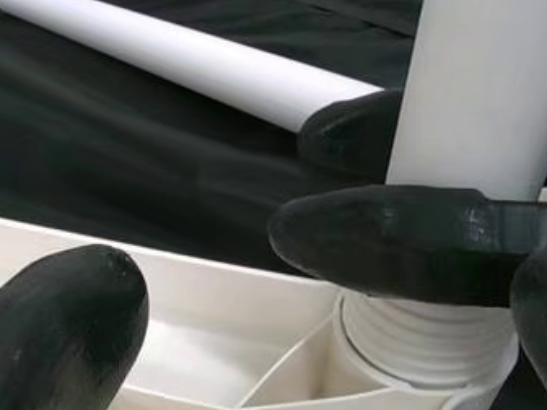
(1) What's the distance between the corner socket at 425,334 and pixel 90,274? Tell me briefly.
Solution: Around 11.1 centimeters.
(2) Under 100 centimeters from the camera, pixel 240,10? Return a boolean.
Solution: True
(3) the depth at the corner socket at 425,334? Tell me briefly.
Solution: Depth: 17.4 centimeters.
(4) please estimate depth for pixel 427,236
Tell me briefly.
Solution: About 13.2 centimeters.
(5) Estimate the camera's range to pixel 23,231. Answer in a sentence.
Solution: It's about 23.7 centimeters away.
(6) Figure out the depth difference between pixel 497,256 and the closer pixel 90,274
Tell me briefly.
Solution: Just about 4.3 centimeters.
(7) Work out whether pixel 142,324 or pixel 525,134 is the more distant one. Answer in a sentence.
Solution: I'd go with pixel 525,134.
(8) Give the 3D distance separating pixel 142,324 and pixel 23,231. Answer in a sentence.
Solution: I get 15.6 centimeters.
